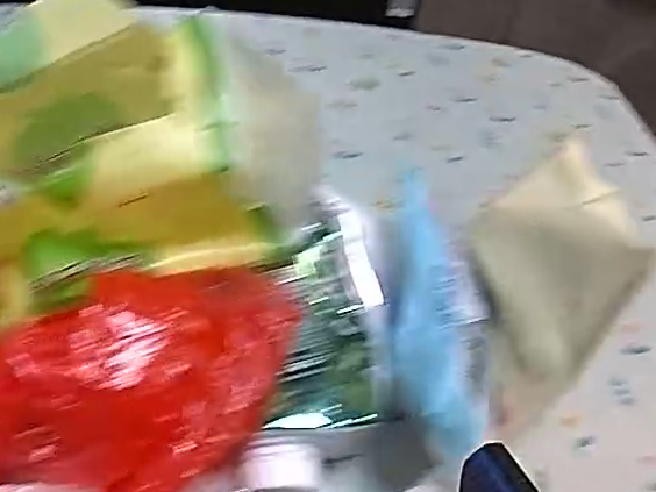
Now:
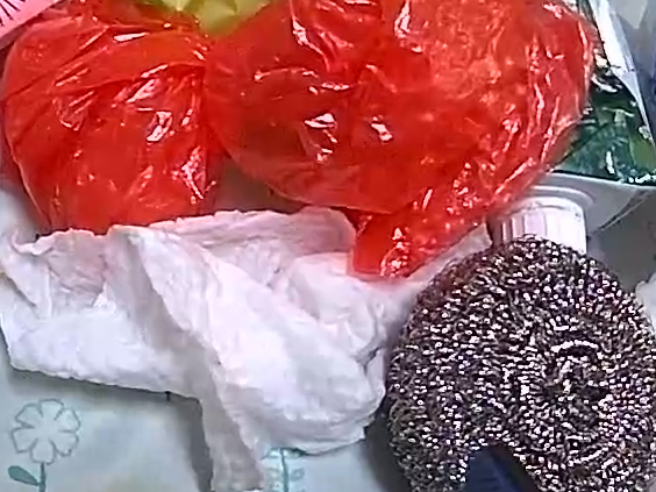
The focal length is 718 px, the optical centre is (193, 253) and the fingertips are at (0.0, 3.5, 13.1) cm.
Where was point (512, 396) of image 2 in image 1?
out of view
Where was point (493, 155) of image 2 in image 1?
[190, 433]
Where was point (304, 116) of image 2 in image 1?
[42, 419]
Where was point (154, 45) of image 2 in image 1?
out of view
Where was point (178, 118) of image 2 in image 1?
out of view
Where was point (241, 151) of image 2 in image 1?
[12, 440]
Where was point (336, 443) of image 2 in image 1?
out of view
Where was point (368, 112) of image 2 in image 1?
[74, 421]
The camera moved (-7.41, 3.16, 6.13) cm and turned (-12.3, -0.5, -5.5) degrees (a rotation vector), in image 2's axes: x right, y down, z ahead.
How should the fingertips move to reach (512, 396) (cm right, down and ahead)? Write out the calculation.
Match in image 1: out of view, so can't triangulate
Estimated depth ≈ 14.1 cm
Right of the camera ≈ 6.9 cm
Down from the camera ≈ 3.1 cm
Offset = (right, down, depth) − fingertips = (6.9, 3.1, 14.1) − (0.0, 3.5, 13.1) = (6.9, -0.4, 1.0) cm
Between the fingers? no
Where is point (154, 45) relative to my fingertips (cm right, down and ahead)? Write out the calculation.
Match in image 1: out of view, so can't triangulate
Estimated depth ≈ 16.8 cm
Right of the camera ≈ -1.0 cm
Down from the camera ≈ -5.0 cm
Offset = (right, down, depth) − fingertips = (-1.0, -5.0, 16.8) − (0.0, 3.5, 13.1) = (-1.0, -8.5, 3.7) cm
Between the fingers? no
